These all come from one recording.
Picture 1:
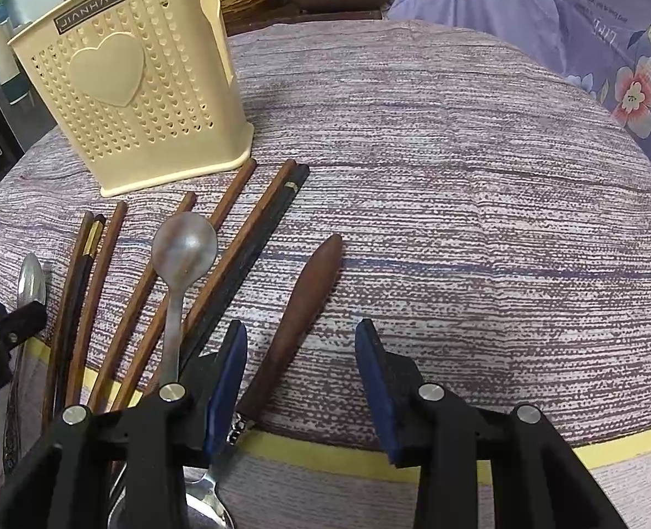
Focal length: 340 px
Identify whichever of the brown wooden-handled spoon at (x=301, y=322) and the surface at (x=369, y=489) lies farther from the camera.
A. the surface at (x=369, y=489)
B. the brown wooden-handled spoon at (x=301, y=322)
B. the brown wooden-handled spoon at (x=301, y=322)
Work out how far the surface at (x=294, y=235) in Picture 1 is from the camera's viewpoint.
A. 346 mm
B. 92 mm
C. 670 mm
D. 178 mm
D. 178 mm
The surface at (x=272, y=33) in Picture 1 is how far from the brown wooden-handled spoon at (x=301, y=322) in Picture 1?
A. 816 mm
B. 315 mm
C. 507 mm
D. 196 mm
C. 507 mm
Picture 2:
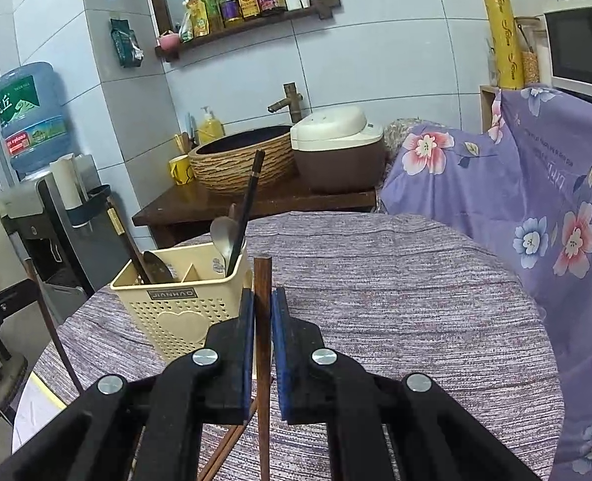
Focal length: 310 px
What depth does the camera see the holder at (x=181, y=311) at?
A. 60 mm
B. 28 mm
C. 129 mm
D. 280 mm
D. 280 mm
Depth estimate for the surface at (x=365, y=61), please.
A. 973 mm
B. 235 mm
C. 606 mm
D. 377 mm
A. 973 mm
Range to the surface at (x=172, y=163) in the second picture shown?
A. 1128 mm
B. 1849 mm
A. 1128 mm
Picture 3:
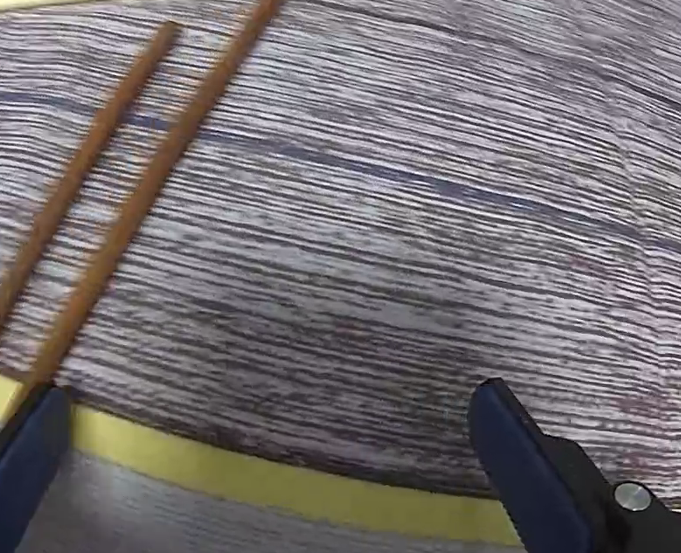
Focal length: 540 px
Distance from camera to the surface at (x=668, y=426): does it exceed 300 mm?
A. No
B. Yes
A. No
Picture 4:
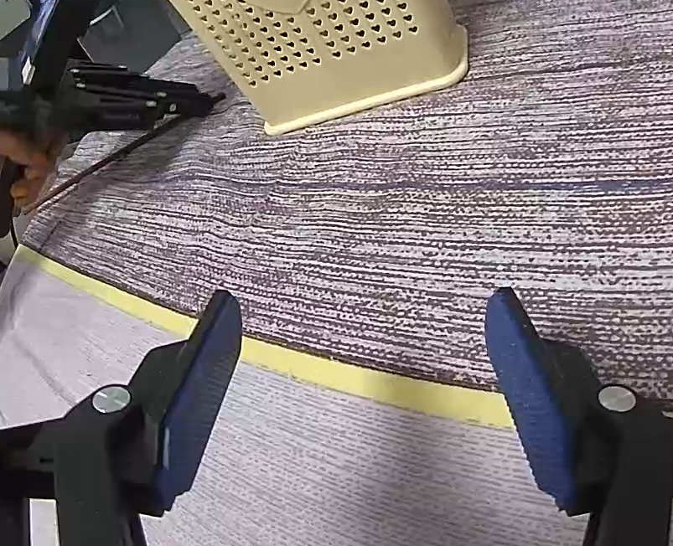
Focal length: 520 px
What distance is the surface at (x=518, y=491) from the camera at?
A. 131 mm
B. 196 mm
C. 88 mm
A. 131 mm
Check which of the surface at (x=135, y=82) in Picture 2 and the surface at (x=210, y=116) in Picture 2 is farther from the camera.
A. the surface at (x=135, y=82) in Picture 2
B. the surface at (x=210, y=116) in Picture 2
B. the surface at (x=210, y=116) in Picture 2
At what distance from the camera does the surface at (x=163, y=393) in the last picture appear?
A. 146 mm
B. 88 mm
B. 88 mm
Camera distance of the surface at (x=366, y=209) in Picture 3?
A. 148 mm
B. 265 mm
A. 148 mm
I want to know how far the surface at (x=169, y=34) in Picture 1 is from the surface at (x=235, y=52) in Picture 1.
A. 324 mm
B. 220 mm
A. 324 mm
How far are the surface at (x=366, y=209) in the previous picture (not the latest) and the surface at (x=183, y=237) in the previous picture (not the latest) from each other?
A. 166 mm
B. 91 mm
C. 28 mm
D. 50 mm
D. 50 mm
